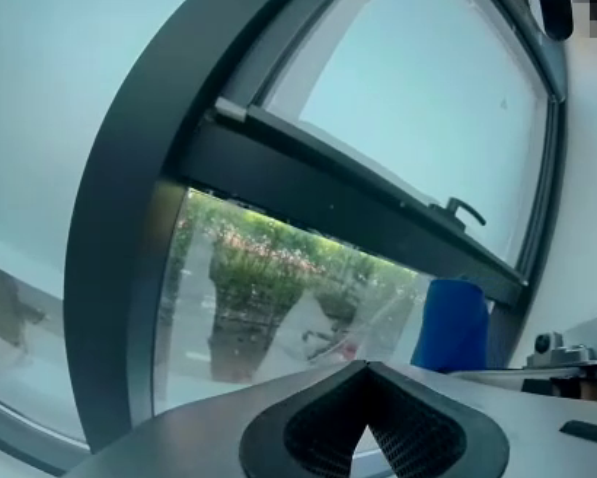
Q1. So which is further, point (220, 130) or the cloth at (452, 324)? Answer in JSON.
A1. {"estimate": "point (220, 130)"}

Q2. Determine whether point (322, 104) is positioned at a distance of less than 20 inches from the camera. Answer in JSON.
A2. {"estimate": true}

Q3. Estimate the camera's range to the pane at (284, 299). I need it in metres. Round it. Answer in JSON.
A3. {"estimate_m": 0.41}

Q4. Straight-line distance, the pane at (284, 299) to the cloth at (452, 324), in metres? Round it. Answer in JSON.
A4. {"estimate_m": 0.32}

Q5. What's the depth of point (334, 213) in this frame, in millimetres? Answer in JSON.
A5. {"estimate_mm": 297}

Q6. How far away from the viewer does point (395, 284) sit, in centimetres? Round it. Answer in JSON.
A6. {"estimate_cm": 48}

